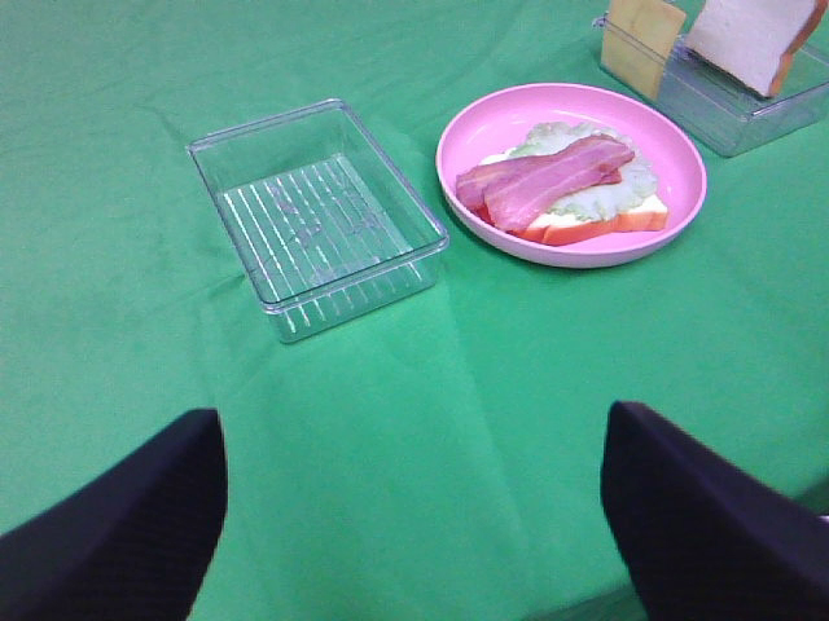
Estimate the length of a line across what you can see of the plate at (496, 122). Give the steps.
Real size ≈ 20.9 cm
Edges: (438, 175), (706, 175)
Size in the image = 706 - 438 = 268 px
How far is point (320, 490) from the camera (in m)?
0.368
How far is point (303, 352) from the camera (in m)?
0.430
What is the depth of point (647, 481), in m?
0.102
